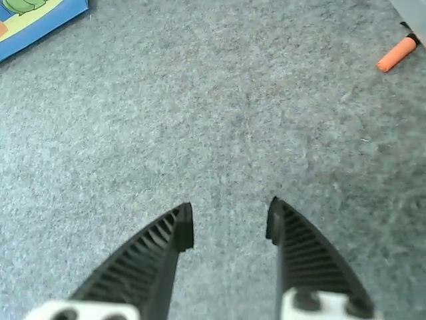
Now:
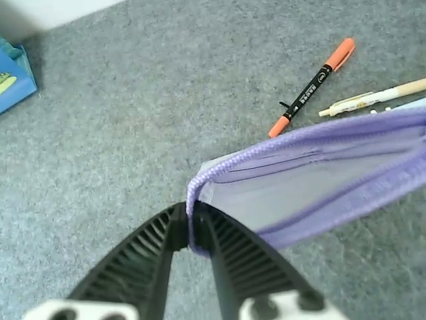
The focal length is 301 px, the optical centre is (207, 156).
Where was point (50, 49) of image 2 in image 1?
out of view
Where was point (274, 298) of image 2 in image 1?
on the gripper
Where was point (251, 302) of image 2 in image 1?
on the gripper
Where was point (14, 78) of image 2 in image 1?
out of view
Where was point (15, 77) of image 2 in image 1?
out of view
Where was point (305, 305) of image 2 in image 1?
on the gripper
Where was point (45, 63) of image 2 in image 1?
out of view
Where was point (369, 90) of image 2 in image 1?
out of view
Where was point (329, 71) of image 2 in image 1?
out of view
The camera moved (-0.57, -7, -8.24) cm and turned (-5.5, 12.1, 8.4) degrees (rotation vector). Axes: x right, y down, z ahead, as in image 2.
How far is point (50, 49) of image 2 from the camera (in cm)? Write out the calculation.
Match in image 1: out of view, so can't triangulate
Depth ≈ 32.7 cm
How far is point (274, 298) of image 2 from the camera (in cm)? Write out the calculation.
Match in image 1: it moves with the camera, so can't triangulate
Depth ≈ 7.6 cm
